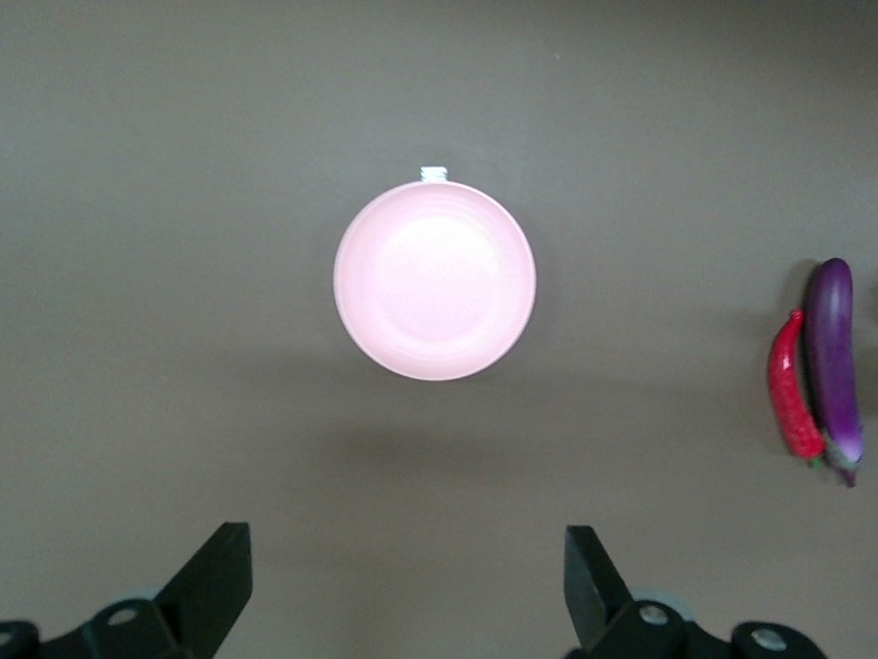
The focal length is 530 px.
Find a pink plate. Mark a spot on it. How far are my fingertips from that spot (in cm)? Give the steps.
Where the fingertips would meet: pixel (409, 536), depth: about 16.4 cm
Pink plate: pixel (434, 261), depth: about 54.3 cm
Ahead = object depth - fingertip depth = 54.3 - 16.4 = 37.9 cm
Right of the fingertips: about 0.1 cm
Down from the fingertips: about -13.8 cm
Total distance = sqrt(ahead^2 + right^2 + down^2) = sqrt(37.9^2 + 0.1^2 + (-13.8)^2) = 40.3 cm
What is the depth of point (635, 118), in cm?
53.4
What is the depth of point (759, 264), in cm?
55.9
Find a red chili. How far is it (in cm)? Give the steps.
Location: (805, 442)
Edges: (782, 327), (804, 457)
Apparent size = sqrt((804 - 782)^2 + (457 - 327)^2) = 132 px
True size: about 14.8 cm
Depth = focal length * true size / apparent size = 530 * 14.8 / 132 = 59.4 cm
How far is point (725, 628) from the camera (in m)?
0.627
